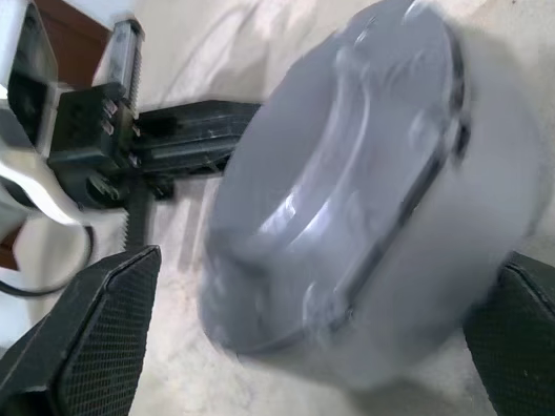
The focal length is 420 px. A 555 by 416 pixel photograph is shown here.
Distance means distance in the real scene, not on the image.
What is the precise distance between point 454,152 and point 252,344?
1.97 inches

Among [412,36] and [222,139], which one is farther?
[222,139]

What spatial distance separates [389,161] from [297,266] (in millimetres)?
26

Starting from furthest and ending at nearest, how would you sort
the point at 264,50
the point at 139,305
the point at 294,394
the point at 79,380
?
the point at 264,50, the point at 294,394, the point at 139,305, the point at 79,380

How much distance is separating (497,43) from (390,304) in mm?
94

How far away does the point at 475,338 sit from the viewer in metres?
0.082

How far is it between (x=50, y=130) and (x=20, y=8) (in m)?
0.049

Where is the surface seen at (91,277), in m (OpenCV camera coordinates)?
(-0.034, 0.013, 0.075)

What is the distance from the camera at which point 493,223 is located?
0.253ft

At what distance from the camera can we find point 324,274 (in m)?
0.075

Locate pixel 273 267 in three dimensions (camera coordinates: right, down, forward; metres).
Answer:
(-0.001, 0.012, 0.085)

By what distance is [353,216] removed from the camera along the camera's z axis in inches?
2.99

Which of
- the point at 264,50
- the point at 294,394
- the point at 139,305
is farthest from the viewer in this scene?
the point at 264,50

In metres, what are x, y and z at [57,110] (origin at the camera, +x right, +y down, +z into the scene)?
(-0.087, -0.038, 0.161)

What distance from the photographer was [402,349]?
0.079 meters

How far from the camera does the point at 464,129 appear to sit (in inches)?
2.69

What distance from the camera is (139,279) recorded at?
0.277ft

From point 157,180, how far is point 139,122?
26 mm

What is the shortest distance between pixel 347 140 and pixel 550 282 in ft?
0.145

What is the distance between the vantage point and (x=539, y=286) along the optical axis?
0.072 metres

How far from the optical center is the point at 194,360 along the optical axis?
0.185 meters

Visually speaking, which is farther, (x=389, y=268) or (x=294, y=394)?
(x=294, y=394)

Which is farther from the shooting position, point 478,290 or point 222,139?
point 222,139
